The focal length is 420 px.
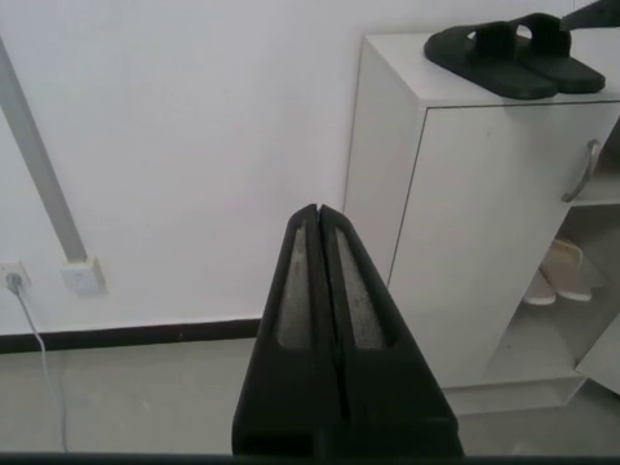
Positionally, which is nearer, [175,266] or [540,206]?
[540,206]

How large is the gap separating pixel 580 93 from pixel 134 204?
2.082 ft

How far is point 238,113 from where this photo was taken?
0.639 metres

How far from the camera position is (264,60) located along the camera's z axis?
60.2 centimetres

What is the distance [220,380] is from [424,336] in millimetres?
445

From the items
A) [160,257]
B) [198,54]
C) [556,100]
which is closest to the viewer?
[556,100]

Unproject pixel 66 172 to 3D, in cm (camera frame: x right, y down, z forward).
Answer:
(-38.9, -9.6, 64.6)

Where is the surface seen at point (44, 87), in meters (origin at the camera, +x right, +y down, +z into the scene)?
(-0.375, -0.205, 0.569)

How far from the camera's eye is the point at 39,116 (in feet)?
1.939

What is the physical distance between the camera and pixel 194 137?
2.130 feet

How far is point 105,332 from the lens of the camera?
0.858 metres

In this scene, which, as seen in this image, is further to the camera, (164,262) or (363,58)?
(164,262)

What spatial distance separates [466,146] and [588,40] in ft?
1.184

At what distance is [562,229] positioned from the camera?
2.721ft

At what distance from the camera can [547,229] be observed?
0.558 meters

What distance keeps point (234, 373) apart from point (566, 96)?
29.49 inches

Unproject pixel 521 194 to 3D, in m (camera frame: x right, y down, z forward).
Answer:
(0.247, -0.045, 0.512)

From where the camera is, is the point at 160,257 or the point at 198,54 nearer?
the point at 198,54

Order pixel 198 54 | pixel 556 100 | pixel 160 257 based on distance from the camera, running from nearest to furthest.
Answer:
pixel 556 100
pixel 198 54
pixel 160 257

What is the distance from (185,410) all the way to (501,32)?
81.5 cm

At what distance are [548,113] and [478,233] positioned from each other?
15.7cm

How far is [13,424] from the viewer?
0.768 meters

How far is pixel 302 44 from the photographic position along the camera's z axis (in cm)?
59.9
